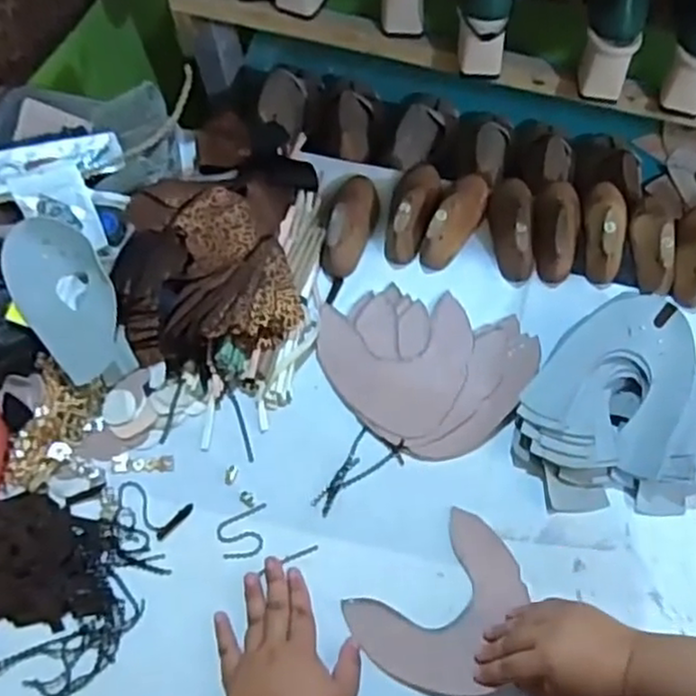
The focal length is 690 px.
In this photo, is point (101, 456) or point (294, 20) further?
point (294, 20)

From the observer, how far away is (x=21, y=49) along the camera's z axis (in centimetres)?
94.7

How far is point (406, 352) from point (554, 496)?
221mm

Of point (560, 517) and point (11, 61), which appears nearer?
point (560, 517)

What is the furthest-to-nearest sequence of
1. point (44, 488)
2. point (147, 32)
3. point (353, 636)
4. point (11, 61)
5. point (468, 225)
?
point (147, 32), point (11, 61), point (468, 225), point (44, 488), point (353, 636)

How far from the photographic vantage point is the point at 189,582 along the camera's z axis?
0.647m

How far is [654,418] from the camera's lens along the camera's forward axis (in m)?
0.657

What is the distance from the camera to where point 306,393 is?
74.3 cm

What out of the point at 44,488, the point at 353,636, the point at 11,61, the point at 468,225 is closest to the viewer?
the point at 353,636

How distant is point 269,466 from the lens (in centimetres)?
70.6

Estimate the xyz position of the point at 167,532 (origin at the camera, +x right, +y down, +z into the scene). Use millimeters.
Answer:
(-169, 180, 675)

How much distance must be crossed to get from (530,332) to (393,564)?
29.6 centimetres

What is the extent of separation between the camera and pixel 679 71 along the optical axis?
0.737 meters

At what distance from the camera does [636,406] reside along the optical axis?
2.226ft

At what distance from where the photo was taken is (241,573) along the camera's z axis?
2.121 feet

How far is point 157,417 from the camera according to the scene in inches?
28.88

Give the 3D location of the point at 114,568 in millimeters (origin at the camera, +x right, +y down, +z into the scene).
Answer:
(-213, 207, 655)

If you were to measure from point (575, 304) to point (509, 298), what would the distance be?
7.6 cm

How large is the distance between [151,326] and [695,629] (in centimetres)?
61.4

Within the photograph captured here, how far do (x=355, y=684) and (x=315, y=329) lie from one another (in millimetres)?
373

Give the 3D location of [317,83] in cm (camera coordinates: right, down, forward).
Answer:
(-3.8, -39.8, 116.4)

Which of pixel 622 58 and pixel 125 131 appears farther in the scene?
pixel 125 131

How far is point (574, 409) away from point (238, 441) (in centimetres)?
34.1
